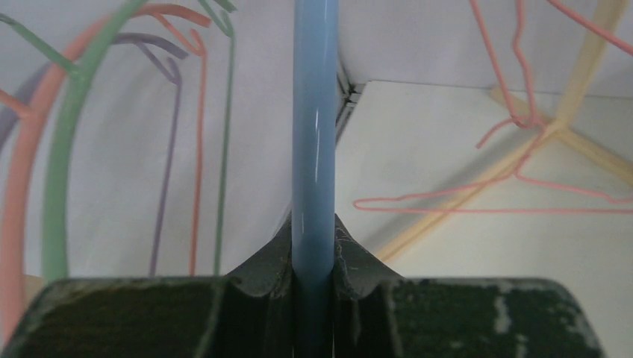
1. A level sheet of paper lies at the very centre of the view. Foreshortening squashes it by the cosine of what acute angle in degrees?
36 degrees
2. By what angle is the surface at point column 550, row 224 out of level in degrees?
0 degrees
